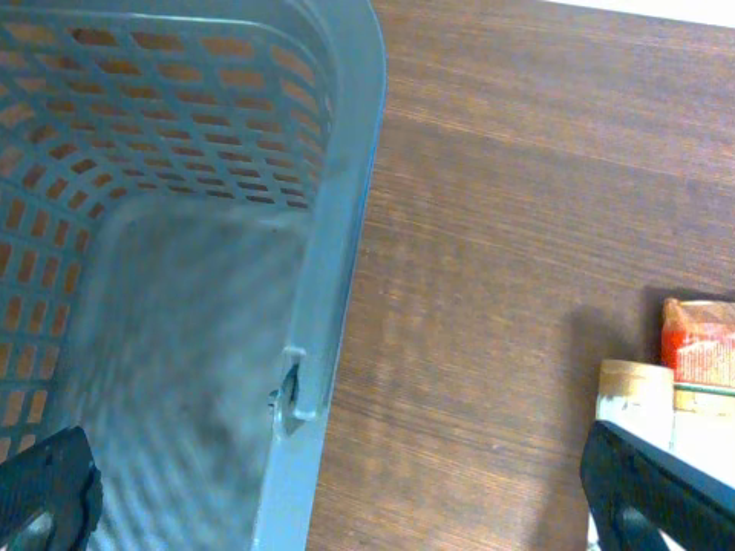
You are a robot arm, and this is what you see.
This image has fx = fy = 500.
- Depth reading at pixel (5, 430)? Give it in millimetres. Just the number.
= 357
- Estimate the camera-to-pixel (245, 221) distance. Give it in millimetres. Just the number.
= 419
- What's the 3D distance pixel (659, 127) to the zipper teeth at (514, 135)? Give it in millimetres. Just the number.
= can't see any zipper teeth
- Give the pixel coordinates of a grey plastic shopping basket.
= (340, 230)
